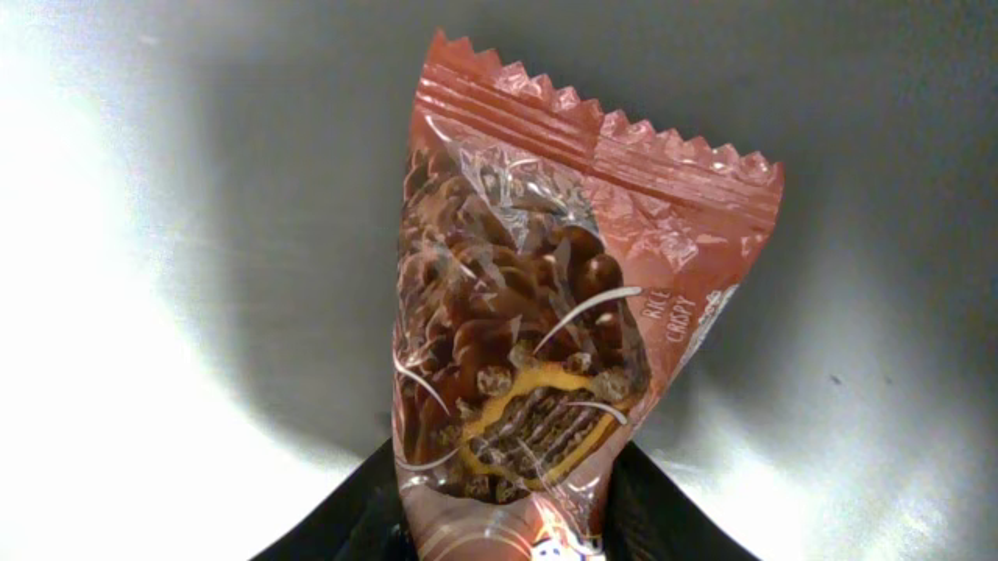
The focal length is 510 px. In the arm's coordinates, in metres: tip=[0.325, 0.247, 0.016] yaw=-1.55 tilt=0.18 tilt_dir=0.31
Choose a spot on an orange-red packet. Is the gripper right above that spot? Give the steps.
Orange-red packet: at (587, 228)
Where the gripper would land: (498, 457)
Offset right in the image ~ 0.013 m
Offset up in the image ~ 0.047 m
Image right, in the arm's axes = (cos(yaw), sin(yaw)) = (cos(-1.55), sin(-1.55)) = (0.021, -1.000)
Image up, in the arm's axes = (-sin(yaw), cos(yaw)) = (1.000, 0.021)
Move = offset right * image right + offset up * image up = 0.013 * (0.021, -1.000) + 0.047 * (1.000, 0.021) = (0.047, -0.012) m
New position = tip + move = (0.325, 0.247) + (0.047, -0.012) = (0.372, 0.235) m
Distance to move = sqrt(0.047**2 + (-0.012)**2) = 0.049 m
Lined up (within 0.02 m)? 0.049 >= 0.02, so no
